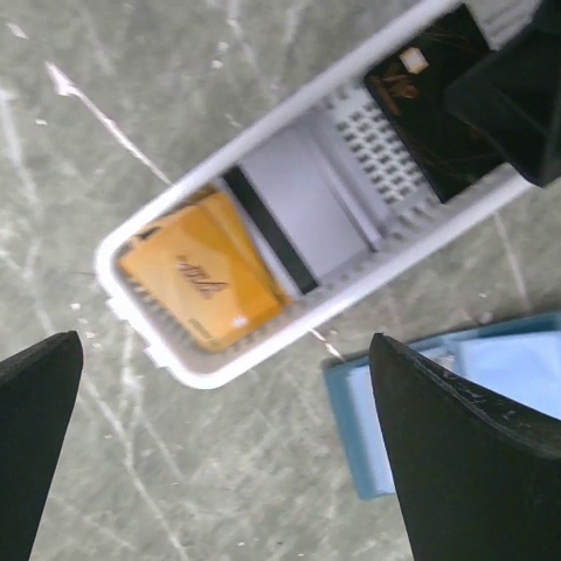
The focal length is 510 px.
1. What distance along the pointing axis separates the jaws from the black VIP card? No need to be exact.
7 inches
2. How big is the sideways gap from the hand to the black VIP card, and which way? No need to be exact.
4 inches right
